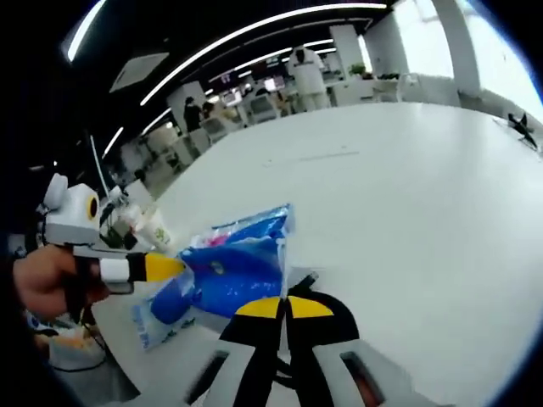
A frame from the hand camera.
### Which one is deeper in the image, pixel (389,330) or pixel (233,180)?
pixel (233,180)

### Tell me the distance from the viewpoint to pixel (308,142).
50.4 centimetres

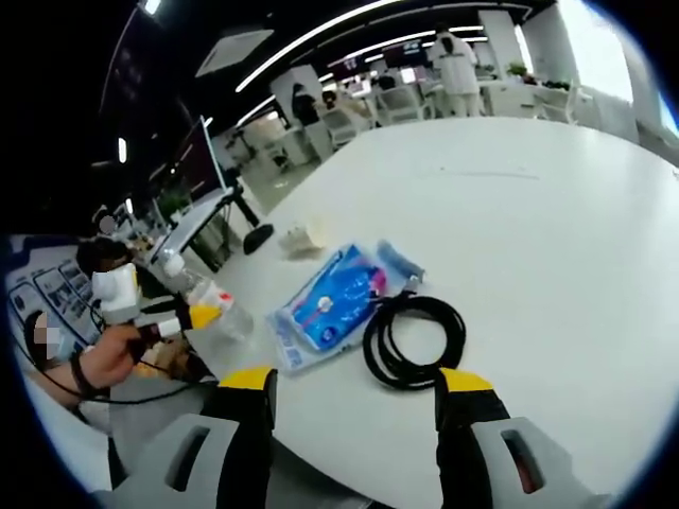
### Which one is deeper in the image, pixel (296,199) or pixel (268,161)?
pixel (268,161)

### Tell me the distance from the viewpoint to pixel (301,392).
23.5 centimetres

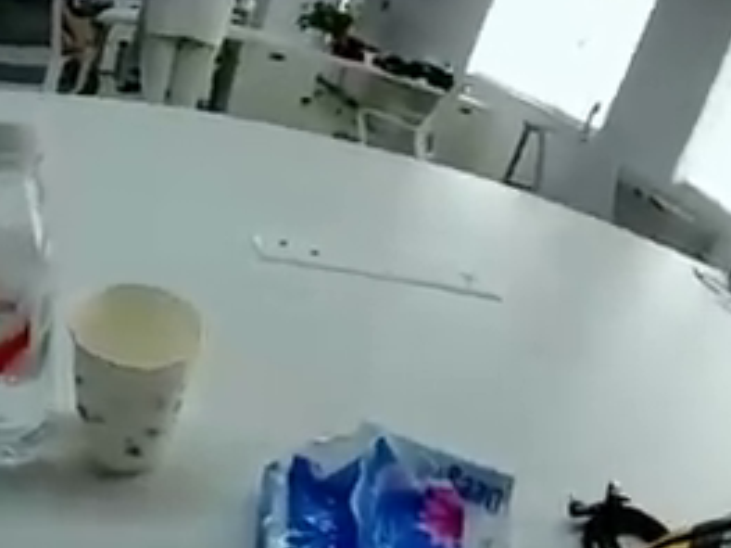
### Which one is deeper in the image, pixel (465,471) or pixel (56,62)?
pixel (56,62)

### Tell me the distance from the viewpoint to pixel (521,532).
33.8 centimetres

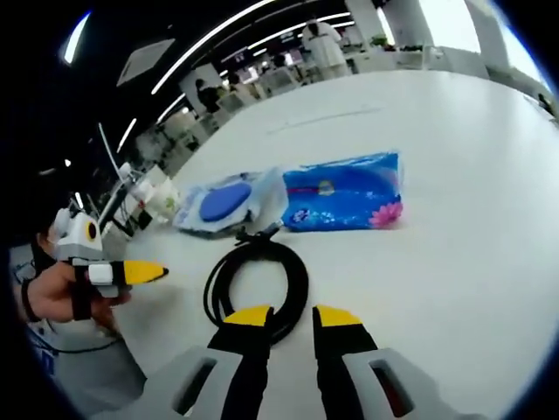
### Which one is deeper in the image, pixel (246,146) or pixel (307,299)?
pixel (246,146)

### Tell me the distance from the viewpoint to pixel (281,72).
199.7 centimetres

